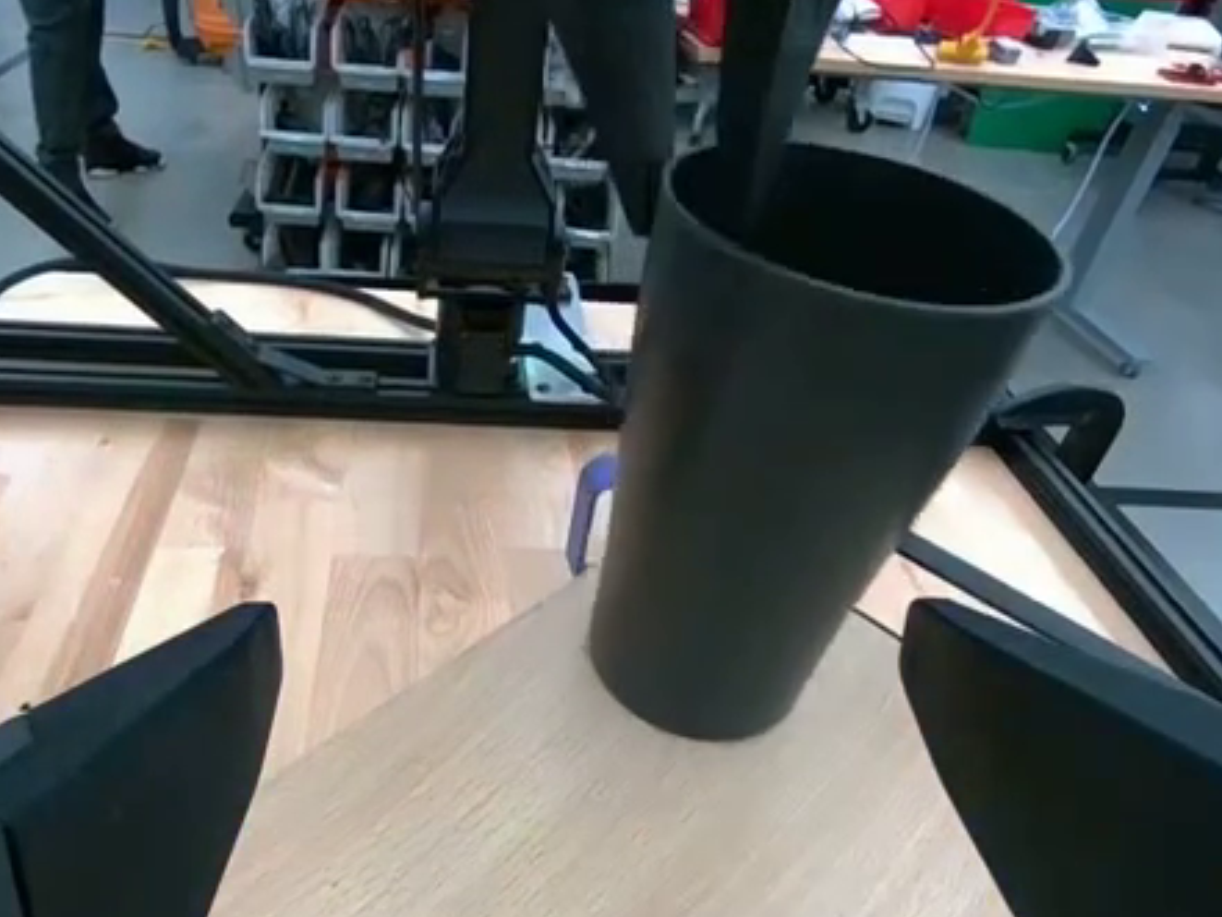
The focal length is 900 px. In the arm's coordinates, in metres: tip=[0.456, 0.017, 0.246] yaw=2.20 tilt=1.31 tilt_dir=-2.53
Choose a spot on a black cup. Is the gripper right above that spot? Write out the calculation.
Black cup: at (835, 336)
Where the gripper would land: below the image
Gap right in the image ≈ 0.043 m
Gap up in the image ≈ 0.056 m
Image right, in the arm's axes = (cos(yaw), sin(yaw)) = (cos(2.20), sin(2.20)) = (-0.589, 0.808)
Image up, in the arm's axes = (-sin(yaw), cos(yaw)) = (-0.808, -0.589)
Move = gap right * image right + gap up * image up = 0.043 * (-0.589, 0.808) + 0.056 * (-0.808, -0.589) = (-0.071, 0.002) m
New position = tip + move = (0.456, 0.017) + (-0.071, 0.002) = (0.385, 0.019) m
Length of the move = sqrt((-0.071)^2 + 0.002^2) = 0.071 m
Lined up (within 0.02 m)? 0.071 >= 0.02, so no
